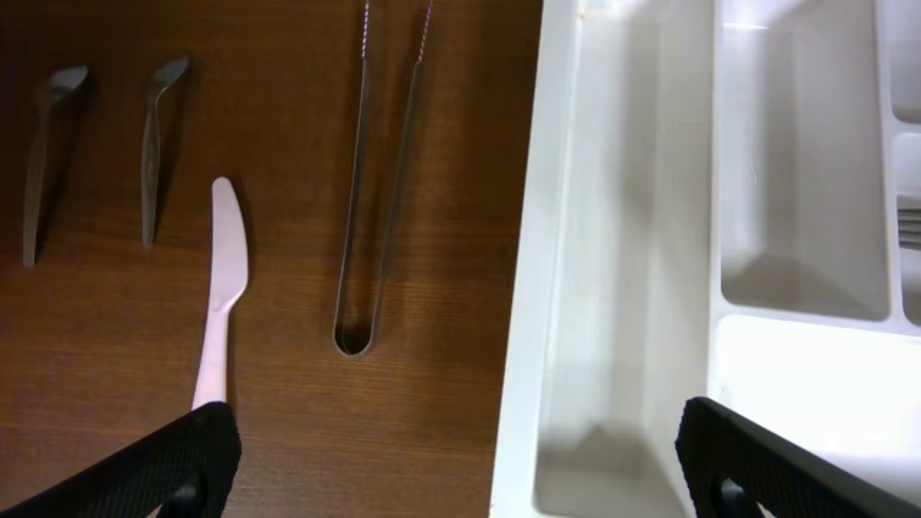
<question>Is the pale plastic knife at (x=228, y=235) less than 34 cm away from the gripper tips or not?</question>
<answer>yes</answer>
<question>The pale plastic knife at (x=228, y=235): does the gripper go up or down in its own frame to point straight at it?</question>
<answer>down</answer>
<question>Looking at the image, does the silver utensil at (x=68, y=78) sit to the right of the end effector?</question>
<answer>no</answer>
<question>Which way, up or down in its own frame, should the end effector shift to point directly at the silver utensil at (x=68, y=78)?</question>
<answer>up</answer>
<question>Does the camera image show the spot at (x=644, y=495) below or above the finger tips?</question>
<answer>below</answer>
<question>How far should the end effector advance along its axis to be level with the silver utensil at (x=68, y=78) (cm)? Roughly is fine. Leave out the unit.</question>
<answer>25</answer>
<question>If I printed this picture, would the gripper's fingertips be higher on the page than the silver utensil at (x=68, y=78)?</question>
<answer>no</answer>
